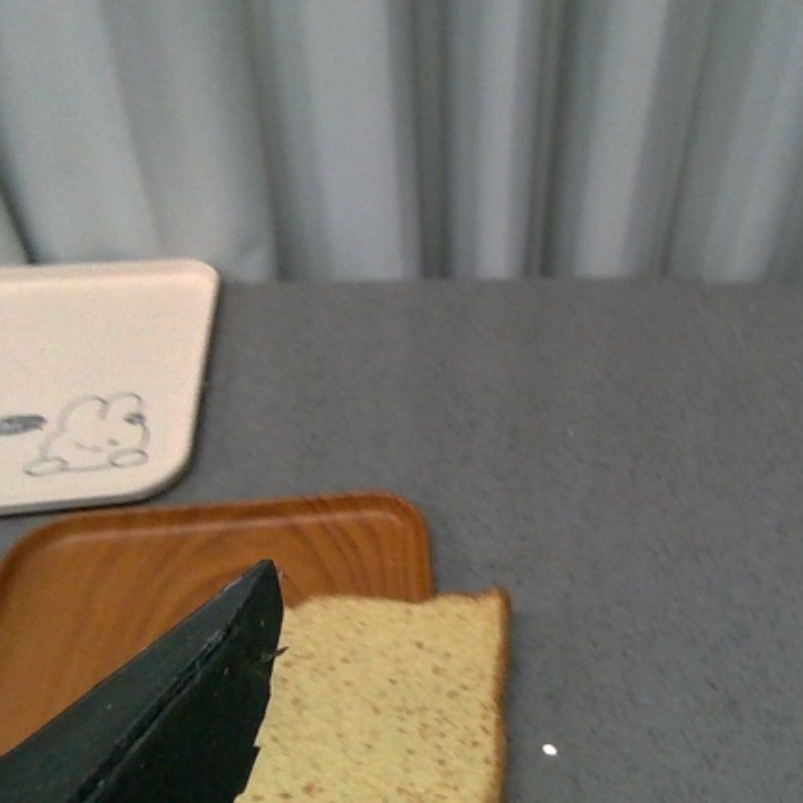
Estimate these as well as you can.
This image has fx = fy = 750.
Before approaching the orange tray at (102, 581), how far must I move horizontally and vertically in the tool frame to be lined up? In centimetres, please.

left: 22.5 centimetres, down: 20.3 centimetres

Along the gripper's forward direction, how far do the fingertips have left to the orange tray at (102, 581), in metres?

about 0.216 metres

